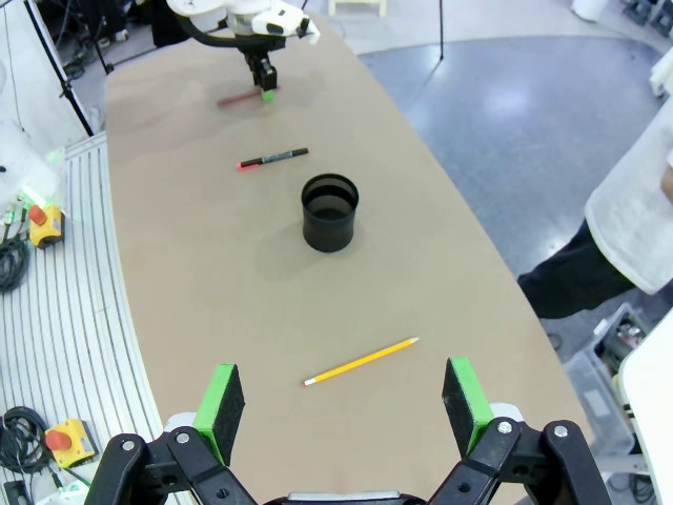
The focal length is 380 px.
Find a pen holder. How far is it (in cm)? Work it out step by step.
Location: (330, 197)
Opposite edges: (329, 174), (329, 251)
Apparent size = 251 - 174 = 77 px
True size ~ 12.0 cm
Depth = focal length * true size / apparent size = 380 * 12.0 / 77 = 59.2 cm
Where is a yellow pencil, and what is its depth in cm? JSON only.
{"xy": [407, 342], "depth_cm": 54.4}
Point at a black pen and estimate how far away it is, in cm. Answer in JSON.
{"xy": [250, 163], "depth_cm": 66.4}
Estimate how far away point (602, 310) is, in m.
1.581
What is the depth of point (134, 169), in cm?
66.2
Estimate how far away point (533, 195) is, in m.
1.867
